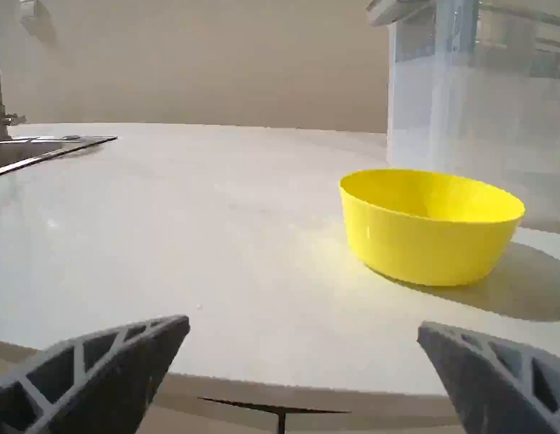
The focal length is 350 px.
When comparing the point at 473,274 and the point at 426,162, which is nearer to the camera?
the point at 473,274

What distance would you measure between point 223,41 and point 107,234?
1.01 meters

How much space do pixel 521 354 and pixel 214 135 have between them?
76.5cm

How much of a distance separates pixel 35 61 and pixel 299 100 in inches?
38.33

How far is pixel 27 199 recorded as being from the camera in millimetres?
341

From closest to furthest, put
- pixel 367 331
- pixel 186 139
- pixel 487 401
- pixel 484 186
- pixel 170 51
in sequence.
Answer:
pixel 487 401, pixel 367 331, pixel 484 186, pixel 186 139, pixel 170 51

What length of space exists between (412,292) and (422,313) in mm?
21

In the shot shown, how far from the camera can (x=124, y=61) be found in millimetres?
1150

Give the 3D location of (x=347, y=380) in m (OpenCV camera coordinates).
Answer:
(0.026, 0.064, 0.132)

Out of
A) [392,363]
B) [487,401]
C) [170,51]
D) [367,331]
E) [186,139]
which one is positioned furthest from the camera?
[170,51]

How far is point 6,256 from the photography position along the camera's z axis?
224 millimetres

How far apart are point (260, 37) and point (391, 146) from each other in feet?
2.58

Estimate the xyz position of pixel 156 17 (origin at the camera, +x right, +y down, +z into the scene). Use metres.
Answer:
(-0.403, -0.645, 1.087)

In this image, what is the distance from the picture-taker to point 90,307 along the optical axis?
175mm

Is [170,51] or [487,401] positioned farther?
[170,51]

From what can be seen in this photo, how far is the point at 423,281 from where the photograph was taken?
19.2 centimetres

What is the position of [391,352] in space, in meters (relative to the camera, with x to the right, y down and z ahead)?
(0.049, 0.059, 0.146)

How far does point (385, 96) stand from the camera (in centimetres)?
110.7

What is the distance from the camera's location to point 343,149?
64.8 centimetres

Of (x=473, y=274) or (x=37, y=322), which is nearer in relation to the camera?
(x=37, y=322)

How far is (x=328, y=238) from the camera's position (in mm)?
261

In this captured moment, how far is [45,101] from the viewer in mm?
1223

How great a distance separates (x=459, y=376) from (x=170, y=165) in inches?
18.41
